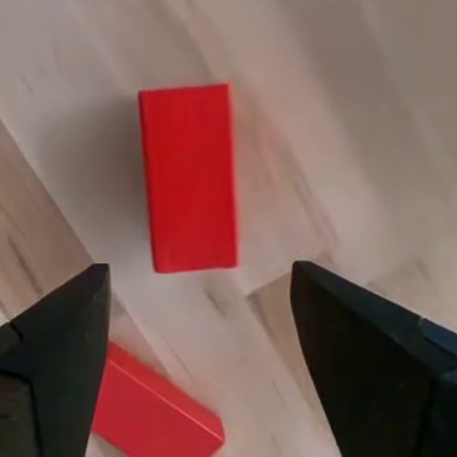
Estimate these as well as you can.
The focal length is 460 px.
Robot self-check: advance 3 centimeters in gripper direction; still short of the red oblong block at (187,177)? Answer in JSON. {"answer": true}
